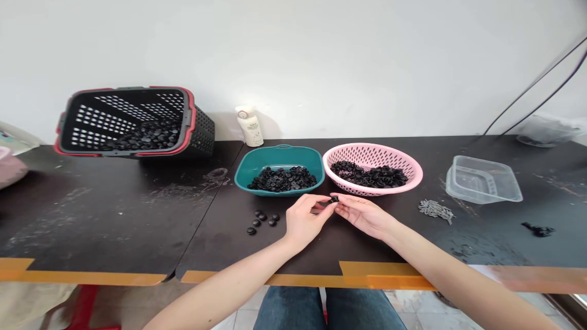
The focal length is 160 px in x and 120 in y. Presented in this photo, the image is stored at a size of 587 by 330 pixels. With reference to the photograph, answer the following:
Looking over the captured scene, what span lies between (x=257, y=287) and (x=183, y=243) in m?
0.203

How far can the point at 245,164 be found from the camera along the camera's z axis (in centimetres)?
43.8

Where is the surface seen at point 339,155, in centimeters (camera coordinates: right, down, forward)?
(14.1, -3.6, 50.6)

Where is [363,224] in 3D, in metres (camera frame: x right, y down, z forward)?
(0.137, 0.155, 0.308)

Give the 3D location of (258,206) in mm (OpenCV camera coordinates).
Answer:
(-91, 141, 407)

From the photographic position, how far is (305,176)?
450mm

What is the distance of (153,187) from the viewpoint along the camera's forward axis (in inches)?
19.11

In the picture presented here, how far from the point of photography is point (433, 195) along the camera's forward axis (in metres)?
0.419

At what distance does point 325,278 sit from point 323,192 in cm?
26.8

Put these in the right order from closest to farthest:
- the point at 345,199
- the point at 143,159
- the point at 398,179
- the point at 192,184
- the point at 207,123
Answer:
the point at 345,199 → the point at 398,179 → the point at 192,184 → the point at 207,123 → the point at 143,159

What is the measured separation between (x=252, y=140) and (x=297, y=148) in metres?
0.207

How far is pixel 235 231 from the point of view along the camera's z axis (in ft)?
1.131

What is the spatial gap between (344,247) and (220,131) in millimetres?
666

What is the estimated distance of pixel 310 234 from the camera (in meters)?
0.280

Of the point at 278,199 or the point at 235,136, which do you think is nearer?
the point at 278,199

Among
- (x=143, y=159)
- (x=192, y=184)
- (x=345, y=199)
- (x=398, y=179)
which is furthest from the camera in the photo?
(x=143, y=159)

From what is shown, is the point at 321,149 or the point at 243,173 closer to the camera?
the point at 243,173

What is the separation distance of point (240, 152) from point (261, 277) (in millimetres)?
506

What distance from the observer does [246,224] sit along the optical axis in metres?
0.360

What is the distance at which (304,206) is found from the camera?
0.283m

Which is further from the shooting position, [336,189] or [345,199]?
[336,189]

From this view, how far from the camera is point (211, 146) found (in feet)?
1.904

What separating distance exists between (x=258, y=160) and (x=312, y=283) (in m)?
0.386
